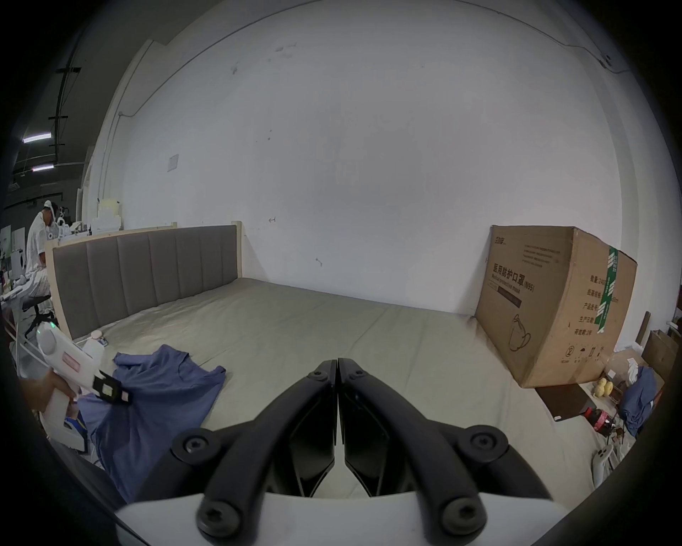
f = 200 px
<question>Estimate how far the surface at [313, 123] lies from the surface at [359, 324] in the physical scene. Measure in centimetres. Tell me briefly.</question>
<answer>Approximately 114 cm.</answer>
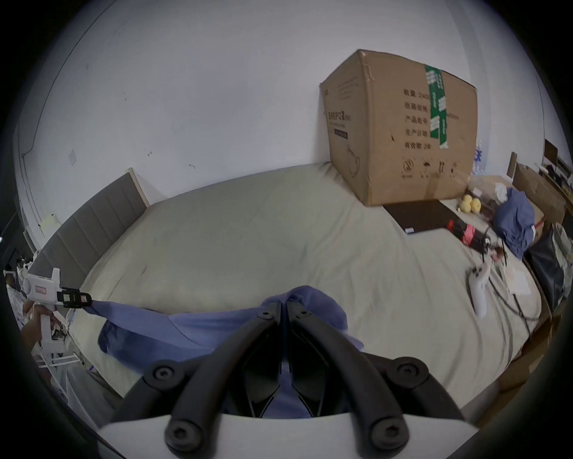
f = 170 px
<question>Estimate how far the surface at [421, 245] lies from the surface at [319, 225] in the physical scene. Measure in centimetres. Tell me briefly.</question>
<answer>Approximately 30 cm.</answer>
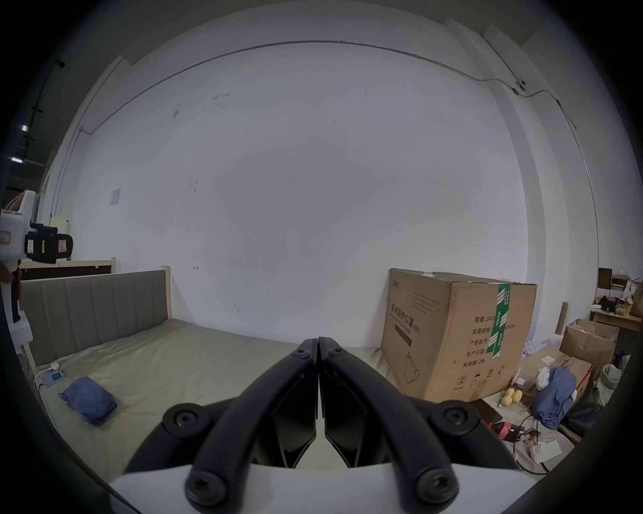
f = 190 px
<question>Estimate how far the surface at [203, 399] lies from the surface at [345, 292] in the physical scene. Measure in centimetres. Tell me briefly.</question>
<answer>Approximately 89 cm.</answer>
